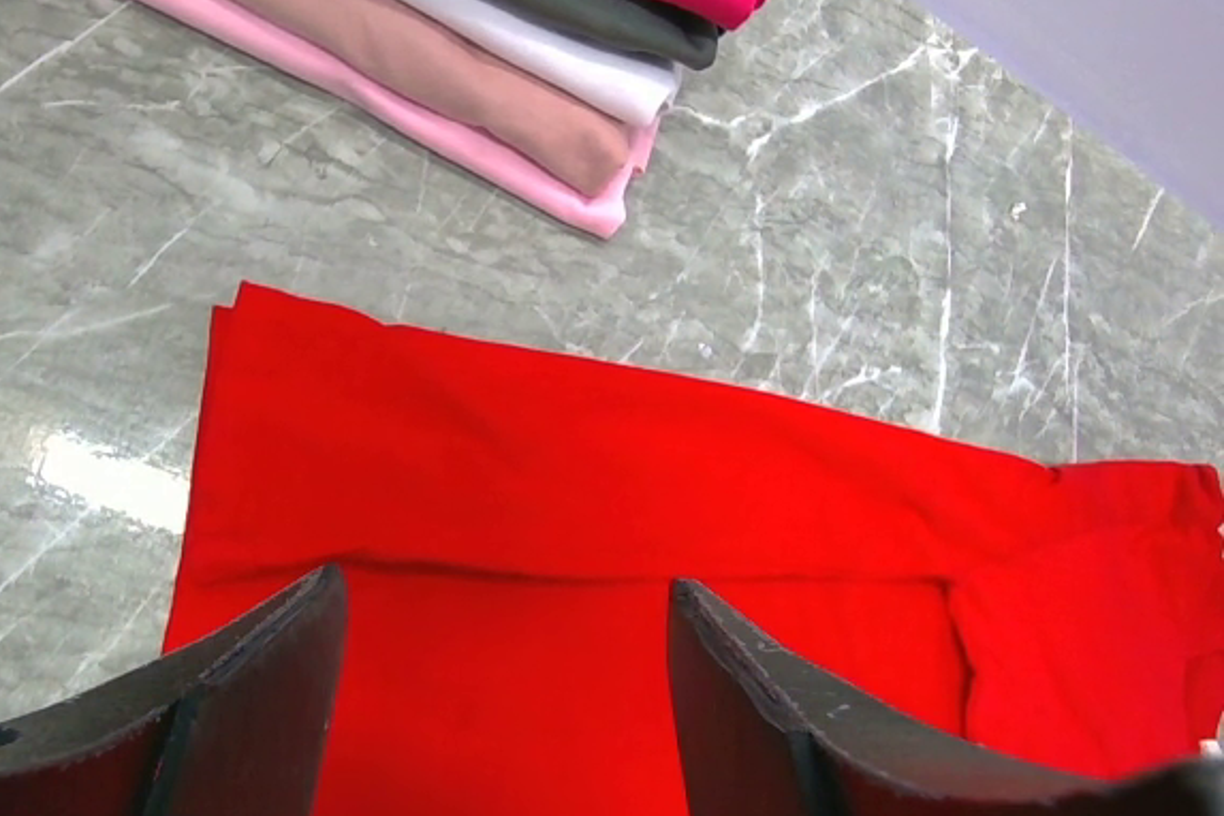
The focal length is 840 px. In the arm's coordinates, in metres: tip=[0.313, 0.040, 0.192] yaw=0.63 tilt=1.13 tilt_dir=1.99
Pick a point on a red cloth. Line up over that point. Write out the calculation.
Red cloth: pixel (509, 498)
Going straight down, the gripper lands at: (334, 629)
Error right in the image ≈ 0.066 m
Error up in the image ≈ 0.053 m
Image right, in the arm's axes = (cos(yaw), sin(yaw)) = (cos(0.63), sin(0.63)) = (0.808, 0.589)
Image up, in the arm's axes = (-sin(yaw), cos(yaw)) = (-0.589, 0.808)
Move = error right × image right + error up × image up = 0.066 × (0.808, 0.589) + 0.053 × (-0.589, 0.808) = (0.022, 0.082) m
New position = tip + move = (0.313, 0.040) + (0.022, 0.082) = (0.335, 0.122) m
Distance to move = √(0.022² + 0.082²) = 0.085 m
Lined up before moving (within 0.02 m)? 0.085 ≥ 0.02, so no
